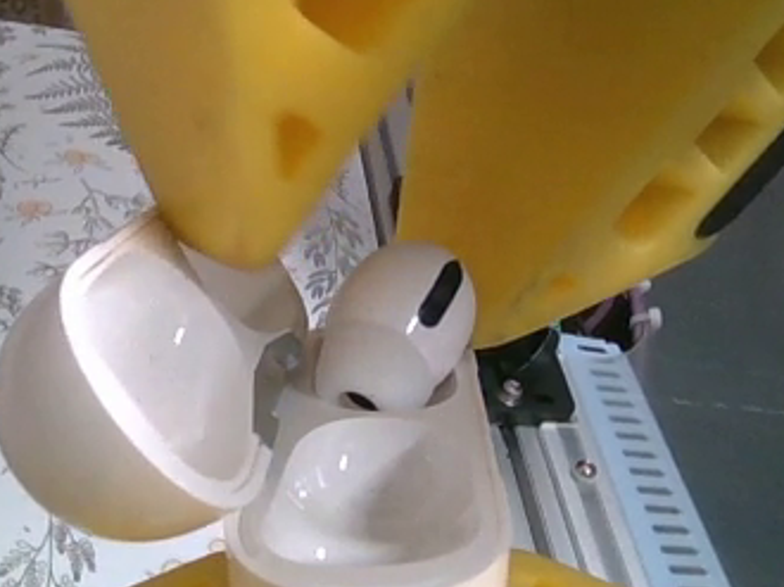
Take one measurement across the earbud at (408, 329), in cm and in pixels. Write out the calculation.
Actual size ~ 1.5 cm
Edges: (330, 311), (468, 343)
Size in the image = sqrt((468 - 330)**2 + (343 - 311)**2) = 142 px
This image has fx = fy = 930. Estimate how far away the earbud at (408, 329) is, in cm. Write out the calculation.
Depth = focal length * actual size / size in the image = 930 * 1.5 / 142 = 9.8 cm
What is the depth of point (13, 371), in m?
0.06
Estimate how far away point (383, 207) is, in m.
0.57
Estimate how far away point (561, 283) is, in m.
0.11
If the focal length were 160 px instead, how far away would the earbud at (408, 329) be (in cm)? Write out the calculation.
Depth = focal length * actual size / size in the image = 160 * 1.5 / 142 = 1.7 cm
